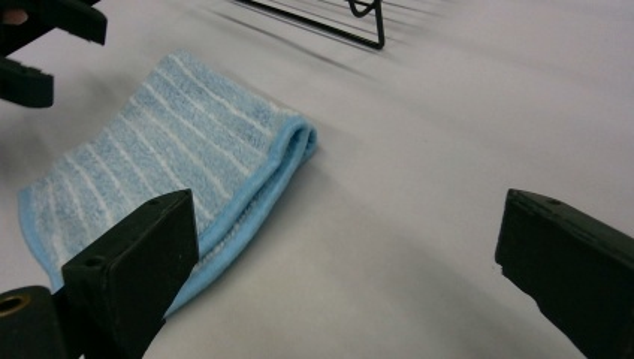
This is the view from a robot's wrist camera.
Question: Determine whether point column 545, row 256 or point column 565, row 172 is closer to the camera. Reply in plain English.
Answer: Between point column 545, row 256 and point column 565, row 172, the one more in the foreground is point column 545, row 256.

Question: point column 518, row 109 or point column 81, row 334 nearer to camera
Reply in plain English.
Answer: Between point column 518, row 109 and point column 81, row 334, the one closer to the camera is point column 81, row 334.

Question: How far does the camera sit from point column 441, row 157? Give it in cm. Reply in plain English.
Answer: Point column 441, row 157 sits 16.9 cm from the camera.

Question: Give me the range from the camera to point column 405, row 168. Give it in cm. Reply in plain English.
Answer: The estimated depth of point column 405, row 168 from the camera is 17.0 cm.

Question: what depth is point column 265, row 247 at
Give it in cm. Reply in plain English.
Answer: Point column 265, row 247 is at a depth of 16.5 cm.

